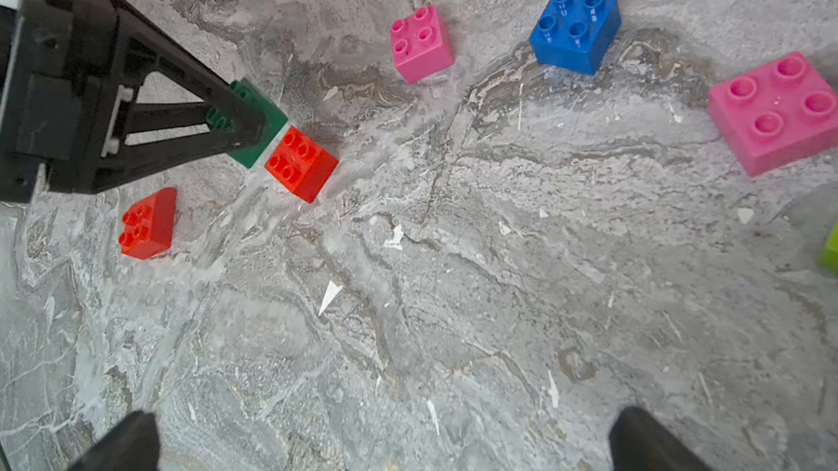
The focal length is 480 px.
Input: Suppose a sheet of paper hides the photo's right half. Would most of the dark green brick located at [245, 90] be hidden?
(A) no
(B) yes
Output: A
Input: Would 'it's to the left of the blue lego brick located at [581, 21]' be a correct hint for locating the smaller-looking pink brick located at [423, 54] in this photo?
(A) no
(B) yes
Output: B
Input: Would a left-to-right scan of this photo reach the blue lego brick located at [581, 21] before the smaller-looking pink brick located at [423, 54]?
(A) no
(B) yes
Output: A
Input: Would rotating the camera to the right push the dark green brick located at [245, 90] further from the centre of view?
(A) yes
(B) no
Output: A
